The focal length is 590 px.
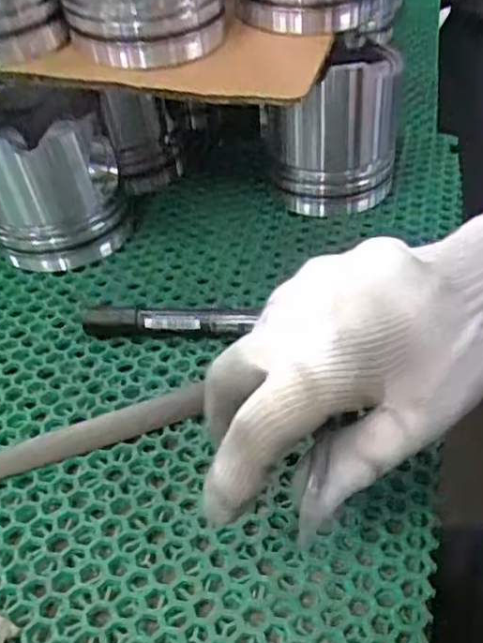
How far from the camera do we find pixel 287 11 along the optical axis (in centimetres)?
41.9

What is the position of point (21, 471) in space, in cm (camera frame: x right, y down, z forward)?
(-10.6, 7.6, 29.1)

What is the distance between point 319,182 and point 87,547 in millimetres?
288

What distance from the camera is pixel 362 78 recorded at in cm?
41.2

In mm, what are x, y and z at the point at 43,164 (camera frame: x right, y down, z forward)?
(-111, -79, 400)

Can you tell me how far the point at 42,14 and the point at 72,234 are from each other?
11.4 cm

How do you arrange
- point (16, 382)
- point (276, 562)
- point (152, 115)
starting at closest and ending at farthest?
1. point (276, 562)
2. point (16, 382)
3. point (152, 115)

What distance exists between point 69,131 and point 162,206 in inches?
3.43

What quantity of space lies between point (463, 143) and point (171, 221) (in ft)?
2.13

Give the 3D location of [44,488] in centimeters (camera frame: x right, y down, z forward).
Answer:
(-9.3, 8.3, 28.2)

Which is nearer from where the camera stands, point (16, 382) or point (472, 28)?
point (16, 382)

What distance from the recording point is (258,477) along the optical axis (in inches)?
8.05

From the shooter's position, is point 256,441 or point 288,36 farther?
point 288,36

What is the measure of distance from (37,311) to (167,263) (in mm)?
87

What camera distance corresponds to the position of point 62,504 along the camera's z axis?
274mm

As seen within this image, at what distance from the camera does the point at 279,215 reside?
0.46 metres

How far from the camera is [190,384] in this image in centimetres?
32.9

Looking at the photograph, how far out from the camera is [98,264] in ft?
1.39

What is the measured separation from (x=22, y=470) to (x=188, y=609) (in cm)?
11.5

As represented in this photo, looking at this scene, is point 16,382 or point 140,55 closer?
point 16,382

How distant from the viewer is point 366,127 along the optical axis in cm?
44.1

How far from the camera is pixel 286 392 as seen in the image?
20.1 centimetres

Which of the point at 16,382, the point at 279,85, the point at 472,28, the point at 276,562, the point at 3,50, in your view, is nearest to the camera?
the point at 276,562
